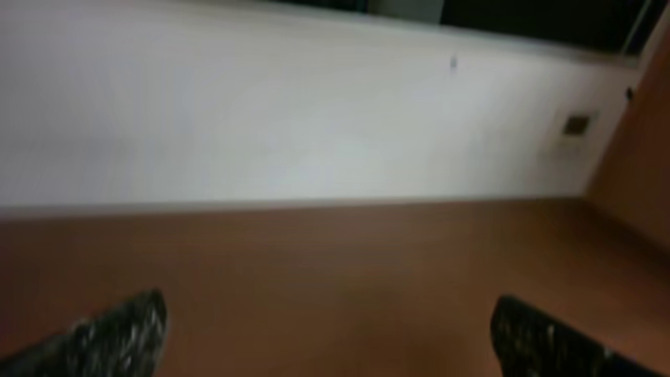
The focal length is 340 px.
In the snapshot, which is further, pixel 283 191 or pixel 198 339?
pixel 283 191

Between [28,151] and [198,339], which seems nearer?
[198,339]

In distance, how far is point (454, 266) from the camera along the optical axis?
2.165ft

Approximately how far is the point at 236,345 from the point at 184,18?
507mm

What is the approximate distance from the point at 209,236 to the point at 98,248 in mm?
182

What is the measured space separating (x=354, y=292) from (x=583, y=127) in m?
0.792

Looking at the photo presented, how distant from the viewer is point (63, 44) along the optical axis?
518mm

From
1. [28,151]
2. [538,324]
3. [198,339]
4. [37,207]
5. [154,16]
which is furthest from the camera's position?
[37,207]

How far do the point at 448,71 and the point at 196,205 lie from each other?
599 millimetres

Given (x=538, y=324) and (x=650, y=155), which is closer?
(x=538, y=324)

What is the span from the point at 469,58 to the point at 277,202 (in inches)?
20.24

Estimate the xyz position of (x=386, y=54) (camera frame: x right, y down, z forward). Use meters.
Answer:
(0.100, -0.263, 0.664)

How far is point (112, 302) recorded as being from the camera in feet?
1.597

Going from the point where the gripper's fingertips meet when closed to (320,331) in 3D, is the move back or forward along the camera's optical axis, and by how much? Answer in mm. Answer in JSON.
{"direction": "forward", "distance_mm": 392}

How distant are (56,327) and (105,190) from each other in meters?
0.275

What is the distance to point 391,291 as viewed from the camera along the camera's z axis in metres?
0.577

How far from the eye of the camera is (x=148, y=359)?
85 millimetres

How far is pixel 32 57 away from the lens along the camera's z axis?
516 mm

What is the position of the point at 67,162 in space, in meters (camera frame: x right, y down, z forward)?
(-0.476, -0.047, 0.597)

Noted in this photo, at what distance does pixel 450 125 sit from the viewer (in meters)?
0.782

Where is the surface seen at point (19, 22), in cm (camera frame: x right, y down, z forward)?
(-46.2, -24.3, 49.4)

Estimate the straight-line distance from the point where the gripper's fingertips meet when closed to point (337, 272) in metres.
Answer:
0.521

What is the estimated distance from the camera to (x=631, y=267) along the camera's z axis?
2.389 ft

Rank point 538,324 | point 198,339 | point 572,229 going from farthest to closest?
point 572,229 → point 198,339 → point 538,324

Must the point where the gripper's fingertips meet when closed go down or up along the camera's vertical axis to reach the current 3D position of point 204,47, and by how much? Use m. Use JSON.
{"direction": "up", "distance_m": 0.273}

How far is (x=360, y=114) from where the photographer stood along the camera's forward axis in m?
0.708

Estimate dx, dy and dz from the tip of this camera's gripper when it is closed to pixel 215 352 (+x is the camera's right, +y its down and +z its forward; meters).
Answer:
(-0.155, 0.178, 0.343)
